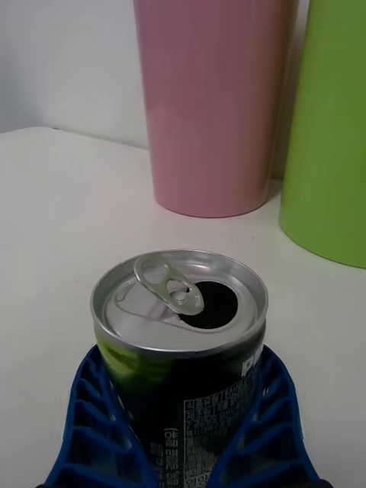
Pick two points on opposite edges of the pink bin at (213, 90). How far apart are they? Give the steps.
Actual size ~ 12.9 cm
Opposite edges: (146, 108), (277, 108)
Size in pixels = 277 - 146 = 131 px
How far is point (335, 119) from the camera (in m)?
0.213
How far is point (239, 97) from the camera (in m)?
0.262
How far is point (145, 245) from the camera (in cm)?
29.2
